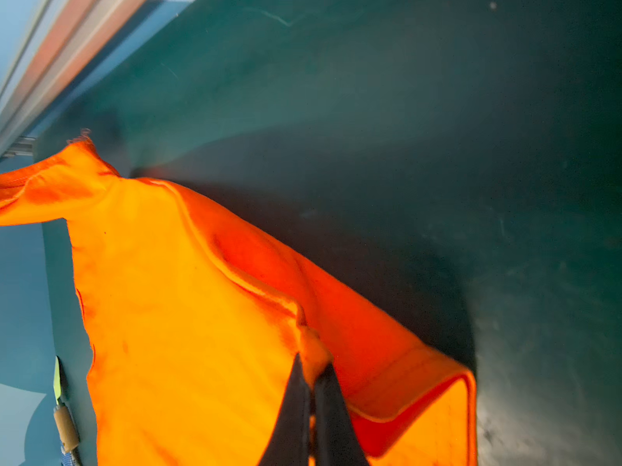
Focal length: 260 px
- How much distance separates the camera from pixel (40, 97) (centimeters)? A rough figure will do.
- around 30 centimeters
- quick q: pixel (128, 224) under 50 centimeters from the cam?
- yes
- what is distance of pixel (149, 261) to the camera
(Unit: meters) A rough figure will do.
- around 0.28 meters
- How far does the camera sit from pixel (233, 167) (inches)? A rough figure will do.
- around 8 inches
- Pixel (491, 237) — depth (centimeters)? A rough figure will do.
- around 12 centimeters
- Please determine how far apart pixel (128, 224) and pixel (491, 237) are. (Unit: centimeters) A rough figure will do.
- around 33 centimeters
